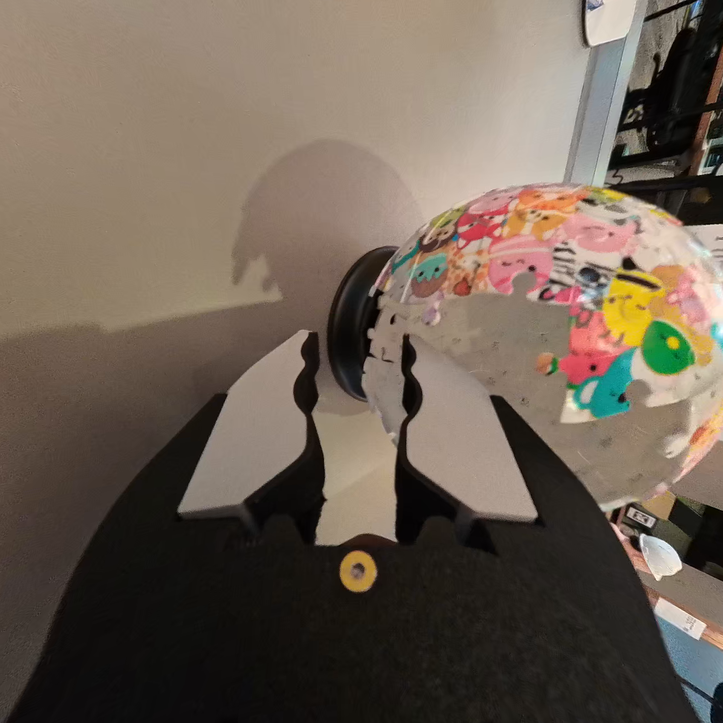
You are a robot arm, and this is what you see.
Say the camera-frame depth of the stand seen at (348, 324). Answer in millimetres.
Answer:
roughly 151 mm
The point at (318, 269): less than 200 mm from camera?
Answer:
yes
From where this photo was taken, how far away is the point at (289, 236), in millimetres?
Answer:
roughly 126 mm
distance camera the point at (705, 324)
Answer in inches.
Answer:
roughly 2.8 in
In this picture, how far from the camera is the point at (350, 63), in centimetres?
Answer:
roughly 12.6 cm
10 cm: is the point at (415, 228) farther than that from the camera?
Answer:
yes
